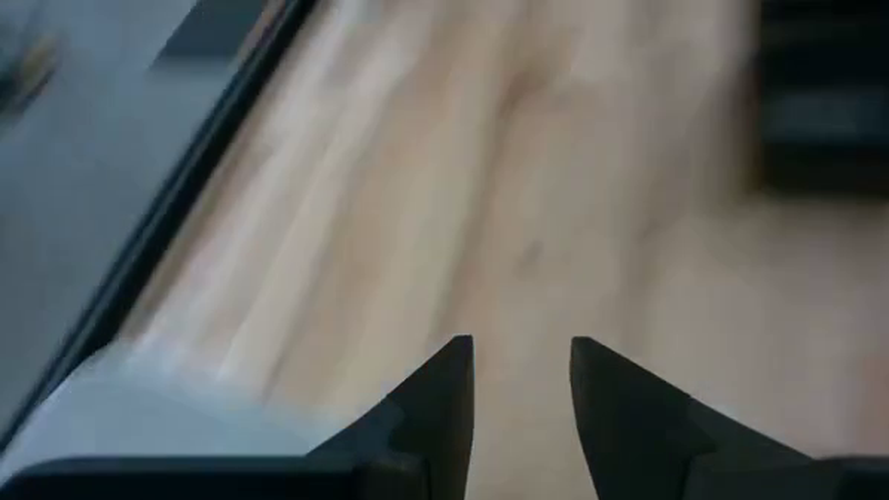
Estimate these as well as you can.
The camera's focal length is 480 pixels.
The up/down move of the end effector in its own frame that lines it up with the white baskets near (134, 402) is 14 centimetres down.
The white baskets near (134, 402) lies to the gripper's left.
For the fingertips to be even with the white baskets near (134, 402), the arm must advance 18 centimetres.
